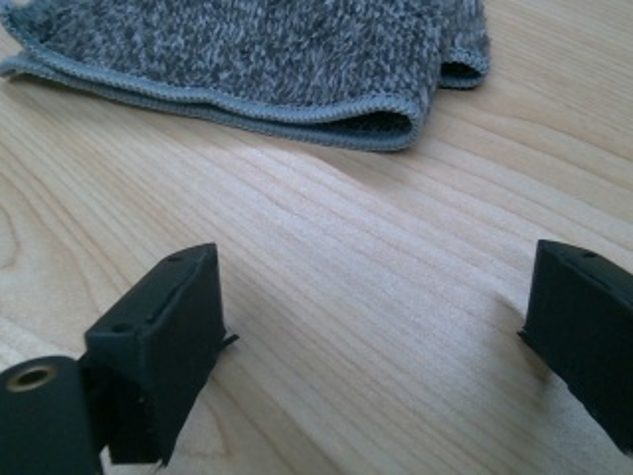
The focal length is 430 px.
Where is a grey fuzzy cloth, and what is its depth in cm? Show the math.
Position in the image: (321, 72)
Endpoints: (2, 75), (483, 75)
Span in the image = 483 - 2 = 481 px
Physical span ~ 16.0 cm
Distance from the camera = focal length * physical span / span in the image = 430 * 16.0 / 481 = 14.3 cm
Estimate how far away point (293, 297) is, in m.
0.110
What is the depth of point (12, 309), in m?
0.108
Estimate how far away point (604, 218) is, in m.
0.121
